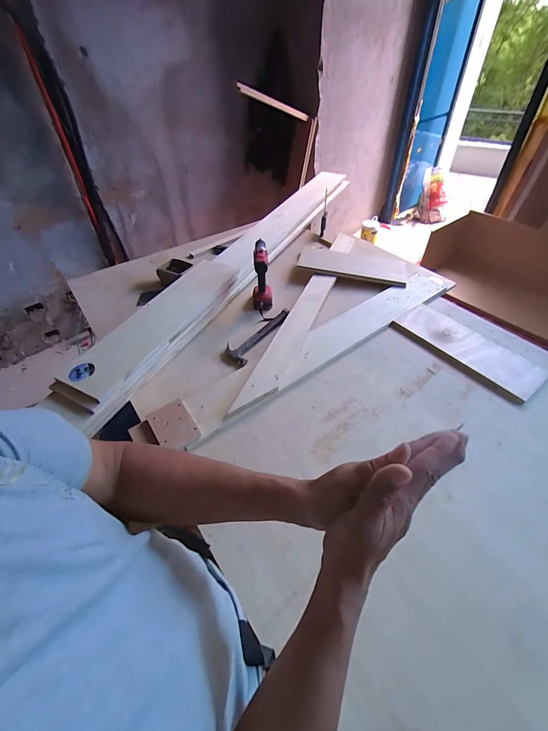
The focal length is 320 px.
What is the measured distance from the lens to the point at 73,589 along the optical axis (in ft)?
0.78

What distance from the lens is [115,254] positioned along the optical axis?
2261 mm

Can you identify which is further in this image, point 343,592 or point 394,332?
point 394,332

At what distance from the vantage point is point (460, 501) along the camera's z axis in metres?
0.79

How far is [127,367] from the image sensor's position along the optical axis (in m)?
0.96

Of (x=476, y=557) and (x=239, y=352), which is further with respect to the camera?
(x=239, y=352)

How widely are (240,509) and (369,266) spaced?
1272mm

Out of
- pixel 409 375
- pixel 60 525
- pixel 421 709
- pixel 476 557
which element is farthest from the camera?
pixel 409 375

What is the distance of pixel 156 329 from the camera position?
1.08 metres

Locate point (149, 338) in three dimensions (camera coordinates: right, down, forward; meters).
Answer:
(-0.402, -0.096, 1.057)

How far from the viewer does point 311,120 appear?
2059mm

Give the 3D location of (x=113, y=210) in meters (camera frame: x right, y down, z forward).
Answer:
(-0.998, -0.979, 1.981)

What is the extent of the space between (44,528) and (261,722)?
0.833 feet

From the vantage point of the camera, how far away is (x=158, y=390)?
101.6cm

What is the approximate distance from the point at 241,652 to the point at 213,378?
27.79 inches

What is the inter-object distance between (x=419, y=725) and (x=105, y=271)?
1.64 metres

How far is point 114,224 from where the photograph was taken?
207.6 centimetres

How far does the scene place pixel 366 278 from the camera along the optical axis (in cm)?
134.9

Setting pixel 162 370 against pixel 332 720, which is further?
pixel 162 370

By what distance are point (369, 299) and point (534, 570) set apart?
924 mm

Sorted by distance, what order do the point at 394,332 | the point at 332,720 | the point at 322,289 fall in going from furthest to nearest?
the point at 322,289, the point at 394,332, the point at 332,720

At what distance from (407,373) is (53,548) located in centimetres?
97.8

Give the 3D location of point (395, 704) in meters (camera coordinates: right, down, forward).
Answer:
(0.207, 0.568, 0.574)
